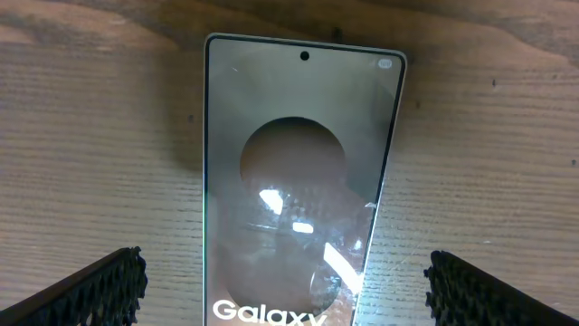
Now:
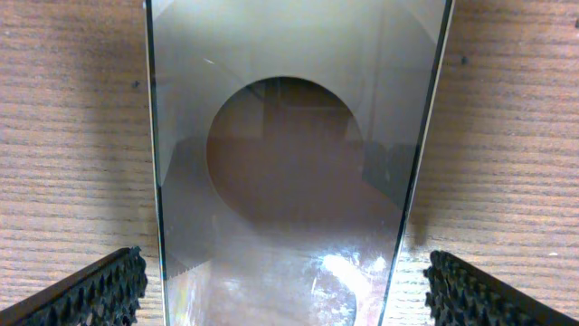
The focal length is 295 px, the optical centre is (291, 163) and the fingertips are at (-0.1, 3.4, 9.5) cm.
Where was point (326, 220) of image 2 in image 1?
[320, 212]
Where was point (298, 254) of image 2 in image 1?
[300, 237]
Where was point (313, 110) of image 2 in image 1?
[313, 138]
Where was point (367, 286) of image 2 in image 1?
[349, 262]
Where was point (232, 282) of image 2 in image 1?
[252, 256]
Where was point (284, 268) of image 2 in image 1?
[290, 247]
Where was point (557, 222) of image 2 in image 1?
[489, 219]
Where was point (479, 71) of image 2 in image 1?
[429, 113]
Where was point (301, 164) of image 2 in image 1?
[304, 174]
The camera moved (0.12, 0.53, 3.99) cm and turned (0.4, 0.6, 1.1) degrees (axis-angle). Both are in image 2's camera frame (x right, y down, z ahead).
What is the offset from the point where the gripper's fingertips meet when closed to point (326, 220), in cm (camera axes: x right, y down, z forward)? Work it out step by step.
In image 1: (320, 212)
Lens distortion: small
With the camera's turn undone = (320, 212) rotated by (-0.4, -0.6, -1.1) degrees = (318, 214)
Disparity in x = 318 - 326 = -8 px, too small to triangulate
Estimated depth ≈ 9.4 cm
Right of the camera = (x - centre x) × depth / focal length = (326 - 291) × 9.4 / 295 = 1.1 cm
Down from the camera = (y - centre y) × depth / focal length = (220 - 163) × 9.4 / 295 = 1.8 cm
From the fingertips = (right, down, depth) - fingertips = (1.1, 1.8, 9.4) - (-0.1, 3.4, 9.5) = (1.2, -1.6, -0.1) cm
Is that point where the fingertips would close? maybe
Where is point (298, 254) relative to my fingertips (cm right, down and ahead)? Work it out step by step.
In image 1: (300, 237)
Lens distortion: small, but the shift is too small to rely on once the turn is undone
Estimated depth ≈ 9.8 cm
Right of the camera = (x - centre x) × depth / focal length = (298 - 291) × 9.8 / 295 = 0.2 cm
Down from the camera = (y - centre y) × depth / focal length = (254 - 163) × 9.8 / 295 = 3.0 cm
From the fingertips = (right, down, depth) - fingertips = (0.2, 3.0, 9.8) - (-0.1, 3.4, 9.5) = (0.3, -0.4, 0.3) cm
Is that point where the fingertips would close? yes
